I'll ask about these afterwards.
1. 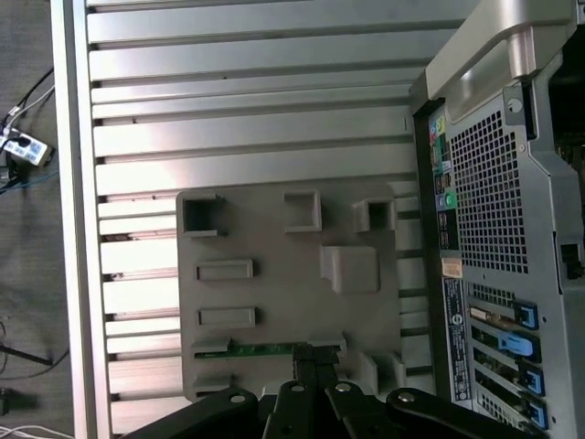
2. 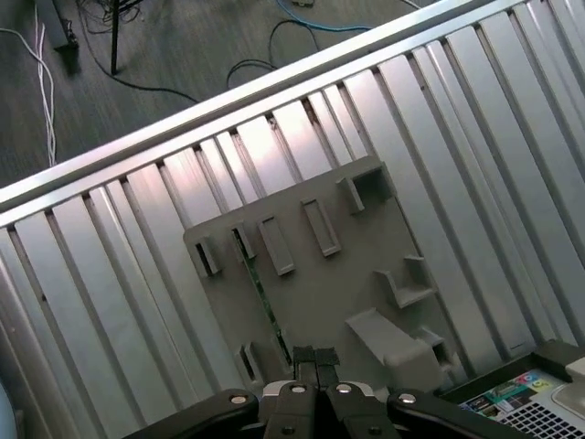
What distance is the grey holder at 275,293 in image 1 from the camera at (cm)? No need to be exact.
36 cm.
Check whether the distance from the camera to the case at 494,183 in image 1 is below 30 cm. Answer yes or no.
Yes.
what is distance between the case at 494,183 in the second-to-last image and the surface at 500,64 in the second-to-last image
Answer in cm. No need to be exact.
8 cm.
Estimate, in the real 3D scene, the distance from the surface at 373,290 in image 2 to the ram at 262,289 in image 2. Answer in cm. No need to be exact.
11 cm.
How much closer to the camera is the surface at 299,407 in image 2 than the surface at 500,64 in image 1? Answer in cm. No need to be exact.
14 cm.
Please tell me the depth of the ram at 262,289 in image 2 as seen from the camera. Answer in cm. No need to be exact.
35 cm.
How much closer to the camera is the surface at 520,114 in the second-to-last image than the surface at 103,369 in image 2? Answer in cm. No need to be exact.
13 cm.
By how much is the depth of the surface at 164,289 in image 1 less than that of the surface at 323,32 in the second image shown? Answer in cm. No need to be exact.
85 cm.
